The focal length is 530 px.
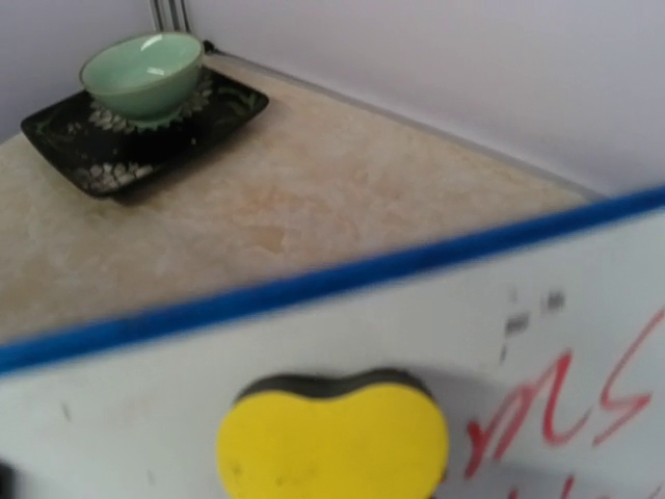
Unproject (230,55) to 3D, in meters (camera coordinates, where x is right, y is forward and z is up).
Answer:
(-0.124, 0.647, 0.248)

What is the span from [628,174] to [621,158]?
15 mm

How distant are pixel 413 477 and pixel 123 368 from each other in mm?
53

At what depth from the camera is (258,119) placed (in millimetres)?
506

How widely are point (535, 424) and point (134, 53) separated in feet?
1.69

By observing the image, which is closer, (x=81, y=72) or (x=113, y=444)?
(x=113, y=444)

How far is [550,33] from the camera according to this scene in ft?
1.28

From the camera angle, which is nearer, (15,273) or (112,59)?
(15,273)

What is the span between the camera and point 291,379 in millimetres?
90

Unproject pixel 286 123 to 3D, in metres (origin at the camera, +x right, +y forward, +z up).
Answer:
(-0.040, 0.500, 0.121)

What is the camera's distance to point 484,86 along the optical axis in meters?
0.46

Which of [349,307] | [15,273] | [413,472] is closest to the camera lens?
[413,472]

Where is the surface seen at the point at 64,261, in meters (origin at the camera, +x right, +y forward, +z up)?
(-0.202, 0.382, -0.009)

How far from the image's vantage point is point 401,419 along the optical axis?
7.7 centimetres

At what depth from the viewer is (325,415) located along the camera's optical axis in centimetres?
7.8

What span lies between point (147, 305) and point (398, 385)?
30.3 cm

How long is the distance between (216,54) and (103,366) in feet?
2.08

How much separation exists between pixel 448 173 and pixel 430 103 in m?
0.10

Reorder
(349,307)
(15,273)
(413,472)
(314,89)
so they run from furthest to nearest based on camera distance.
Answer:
1. (314,89)
2. (15,273)
3. (349,307)
4. (413,472)

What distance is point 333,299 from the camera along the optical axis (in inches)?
3.77

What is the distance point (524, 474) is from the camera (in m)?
0.11

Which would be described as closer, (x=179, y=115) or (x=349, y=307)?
(x=349, y=307)

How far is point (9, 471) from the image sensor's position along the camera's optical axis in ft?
0.28
